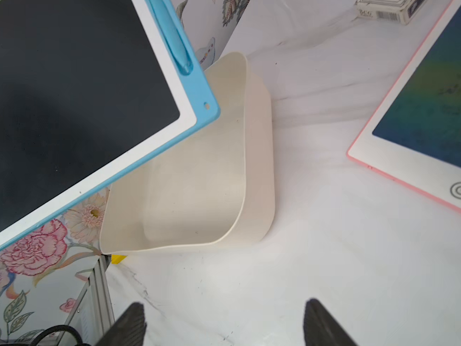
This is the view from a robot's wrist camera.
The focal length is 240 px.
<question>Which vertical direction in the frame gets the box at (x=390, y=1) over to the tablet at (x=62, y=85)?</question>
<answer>down</answer>
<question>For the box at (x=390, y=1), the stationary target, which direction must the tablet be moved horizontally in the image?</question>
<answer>right</answer>
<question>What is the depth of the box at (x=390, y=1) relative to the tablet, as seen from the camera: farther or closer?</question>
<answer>farther</answer>
